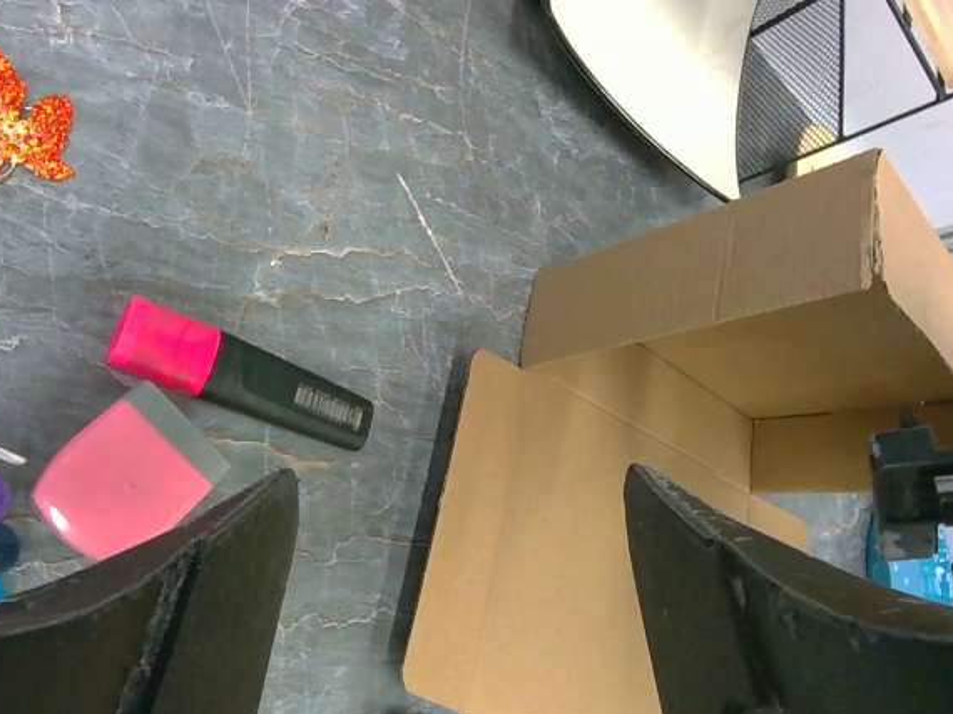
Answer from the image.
> For alignment with the plain brown paper box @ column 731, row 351, is a rightward move of the end effector required?
yep
> Distance the end effector must still advance to draw level with the plain brown paper box?
about 209mm
